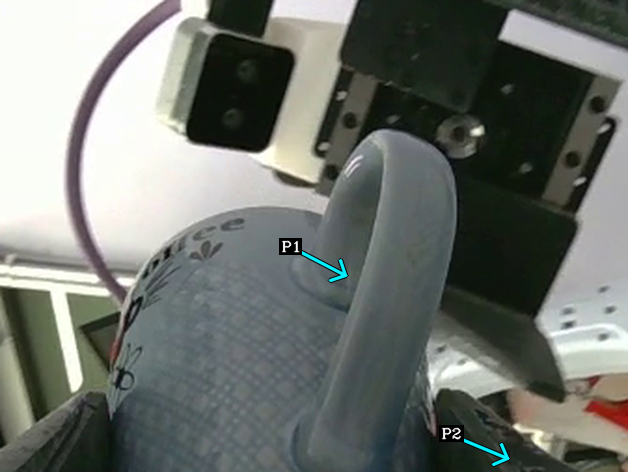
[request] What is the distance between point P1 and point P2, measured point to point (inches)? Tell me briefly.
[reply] ~1.8 in
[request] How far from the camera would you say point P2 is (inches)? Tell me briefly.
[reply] 4.0 in or so.
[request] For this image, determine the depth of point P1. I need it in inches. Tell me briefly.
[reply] Roughly 5.4 in.
